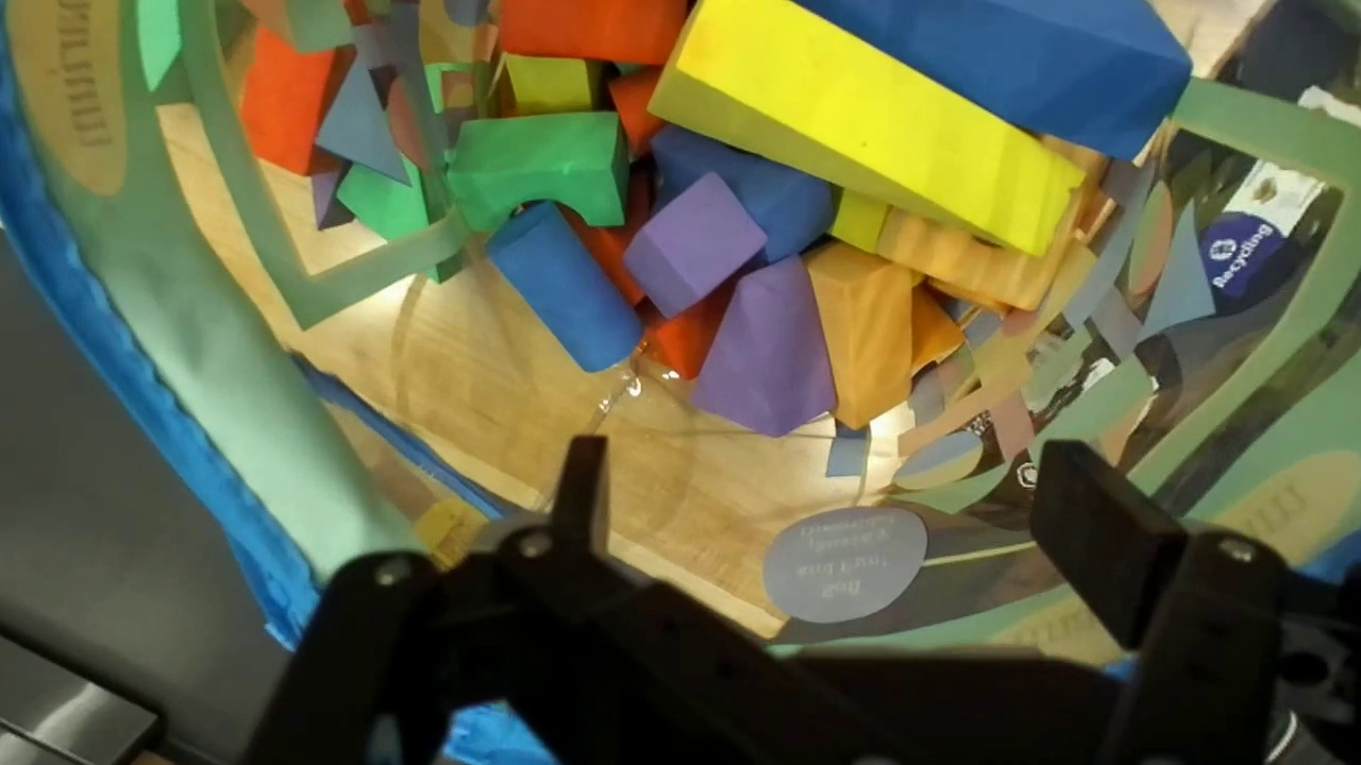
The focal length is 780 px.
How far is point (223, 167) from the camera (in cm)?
24.2
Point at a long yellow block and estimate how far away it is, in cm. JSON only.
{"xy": [777, 86], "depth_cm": 26.4}
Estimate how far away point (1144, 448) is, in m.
0.23
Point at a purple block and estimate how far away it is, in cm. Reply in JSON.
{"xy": [702, 237], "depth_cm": 31.0}
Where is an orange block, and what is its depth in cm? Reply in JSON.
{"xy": [631, 40], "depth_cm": 32.4}
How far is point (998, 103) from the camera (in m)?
0.28
